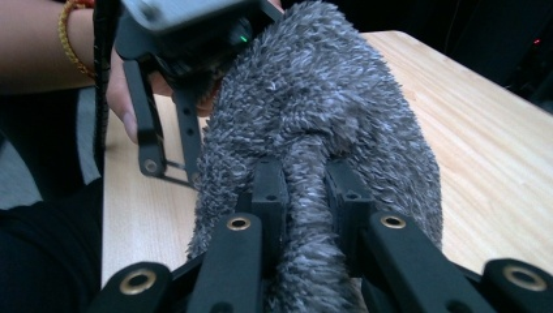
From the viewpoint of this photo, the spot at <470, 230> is 26 centimeters away.
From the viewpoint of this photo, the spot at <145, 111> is 13 centimeters away.
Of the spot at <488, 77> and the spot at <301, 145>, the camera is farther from the spot at <488, 77>.
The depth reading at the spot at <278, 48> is 10 centimeters.
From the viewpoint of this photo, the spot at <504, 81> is 128 centimeters away.
